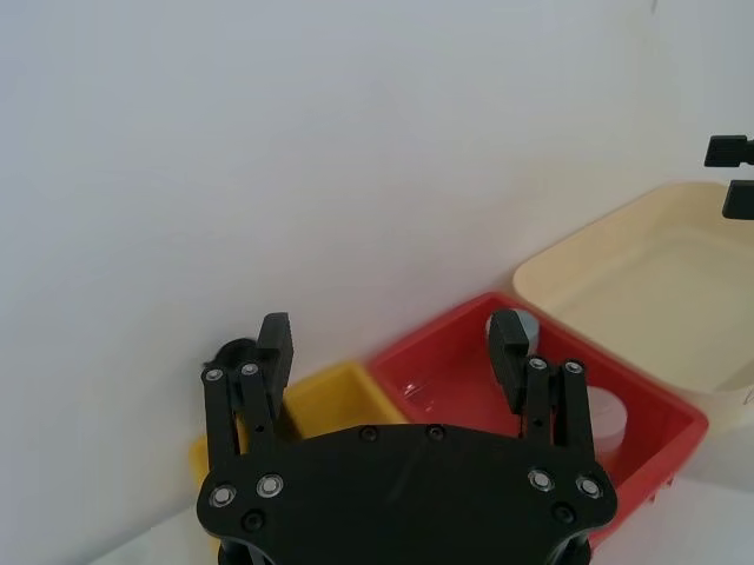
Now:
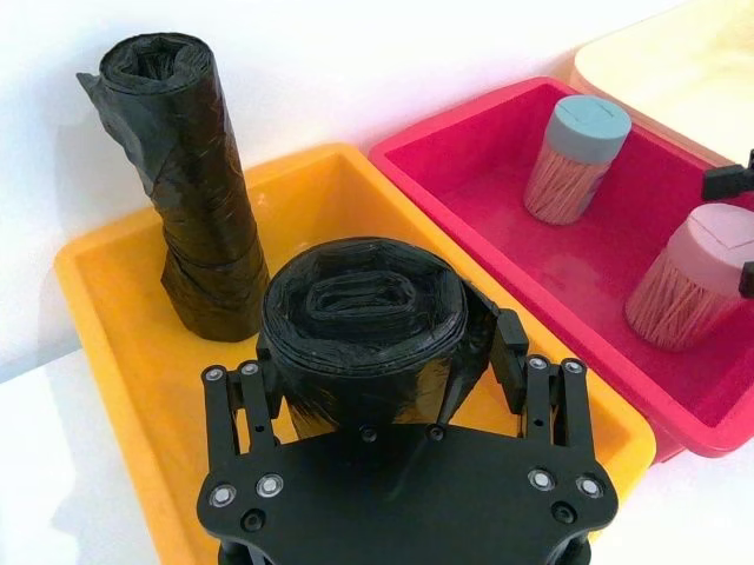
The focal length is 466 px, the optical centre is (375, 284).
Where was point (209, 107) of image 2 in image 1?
hidden
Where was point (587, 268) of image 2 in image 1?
hidden
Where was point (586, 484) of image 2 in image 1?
on the gripper
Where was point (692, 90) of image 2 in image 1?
[644, 264]
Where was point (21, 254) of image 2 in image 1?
[170, 452]
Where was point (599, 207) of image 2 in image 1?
hidden
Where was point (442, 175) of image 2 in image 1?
[427, 369]
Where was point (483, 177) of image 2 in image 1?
[463, 362]
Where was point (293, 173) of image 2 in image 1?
[319, 386]
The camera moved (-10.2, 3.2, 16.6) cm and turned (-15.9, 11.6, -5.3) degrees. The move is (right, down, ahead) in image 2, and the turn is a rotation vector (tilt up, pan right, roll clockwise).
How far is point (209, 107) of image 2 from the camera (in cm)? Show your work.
Match in image 1: hidden, so can't triangulate
Estimated depth ≈ 18.0 cm
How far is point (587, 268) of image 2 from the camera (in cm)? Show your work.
Match in image 1: hidden, so can't triangulate
Estimated depth ≈ 33.1 cm
